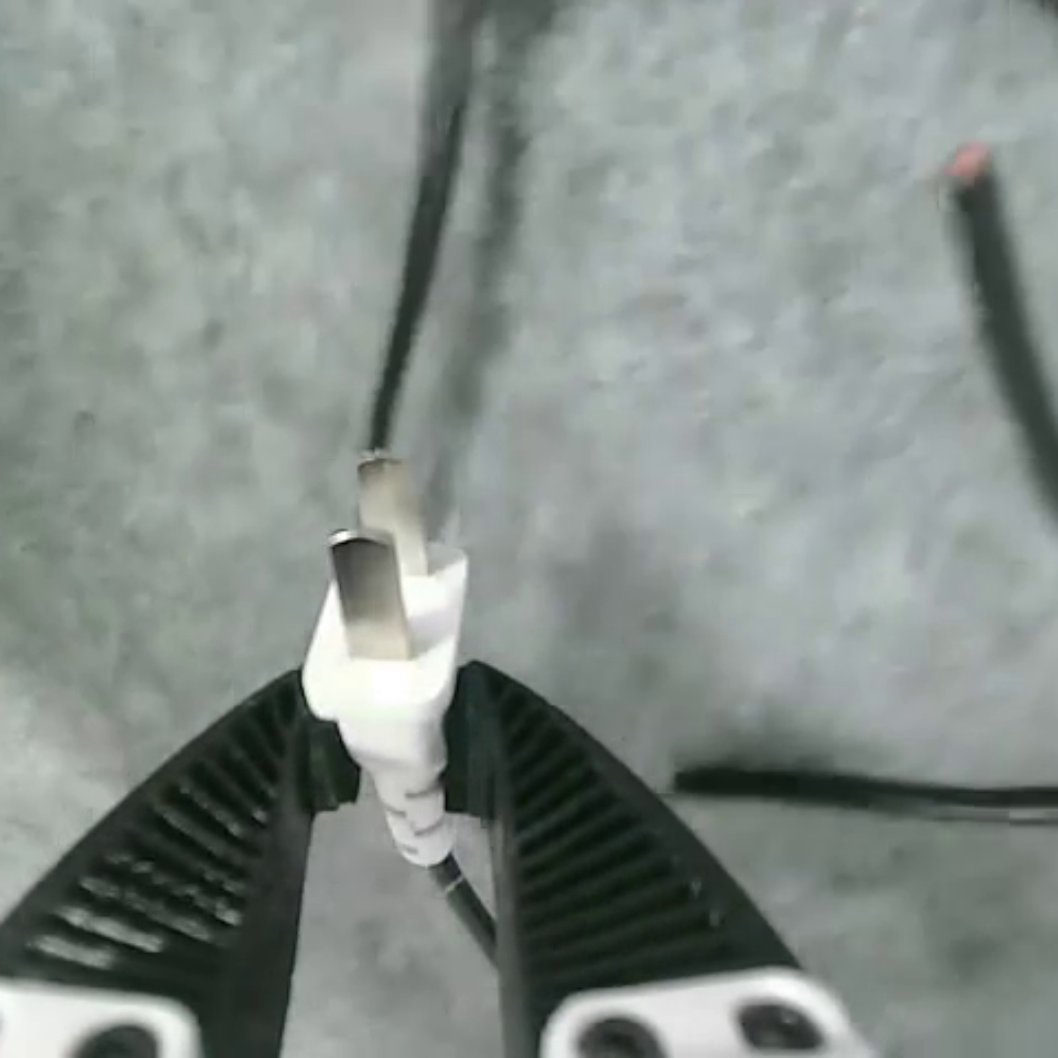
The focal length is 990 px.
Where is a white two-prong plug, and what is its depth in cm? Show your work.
Pixel: (384, 651)
Opposite edges: (308, 655), (457, 663)
Size in pixels = √((457 - 308)² + (663 - 655)²) = 149 px
True size ≈ 1.7 cm
Distance from the camera = focal length × true size / size in pixels = 990 × 1.7 / 149 = 11.3 cm
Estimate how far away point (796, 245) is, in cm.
10.9
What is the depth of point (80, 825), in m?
0.219
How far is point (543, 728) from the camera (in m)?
0.111
